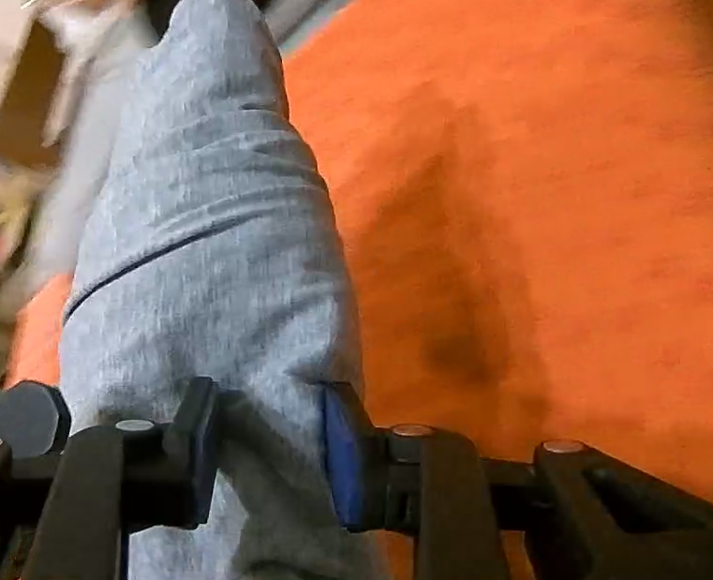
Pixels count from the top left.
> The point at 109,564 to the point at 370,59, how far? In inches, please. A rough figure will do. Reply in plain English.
Measured point to point, the point at 109,564 and the point at 370,59 are 14 inches apart.
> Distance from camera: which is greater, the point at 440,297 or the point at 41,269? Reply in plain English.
Between the point at 440,297 and the point at 41,269, the one lying at greater depth is the point at 41,269.
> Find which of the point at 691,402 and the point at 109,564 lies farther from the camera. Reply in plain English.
As for the point at 691,402 and the point at 109,564, the farther away is the point at 691,402.
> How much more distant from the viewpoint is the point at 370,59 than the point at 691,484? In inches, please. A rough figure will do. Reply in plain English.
Seen from the camera, the point at 370,59 lies further off than the point at 691,484 by about 8 inches.
